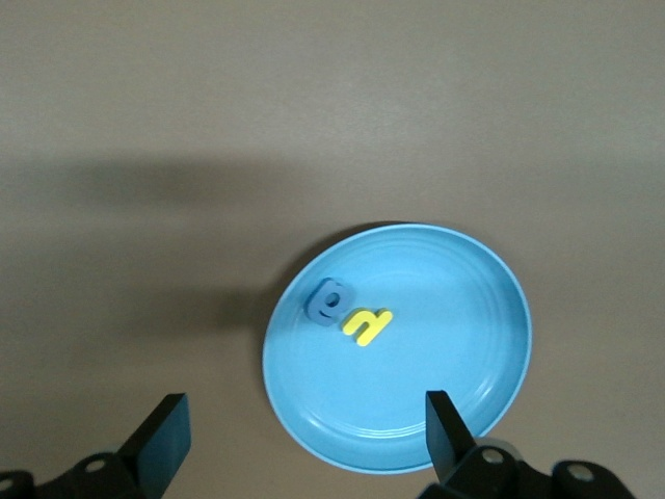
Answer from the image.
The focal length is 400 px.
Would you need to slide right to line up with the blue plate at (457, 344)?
Yes.
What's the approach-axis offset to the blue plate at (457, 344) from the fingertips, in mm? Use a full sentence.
The blue plate at (457, 344) lies ahead of the gripper tips, along the gripper axis, by 145 mm.
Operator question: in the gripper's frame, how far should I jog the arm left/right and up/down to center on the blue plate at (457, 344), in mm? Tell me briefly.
Go 108 mm to the right and 30 mm down.
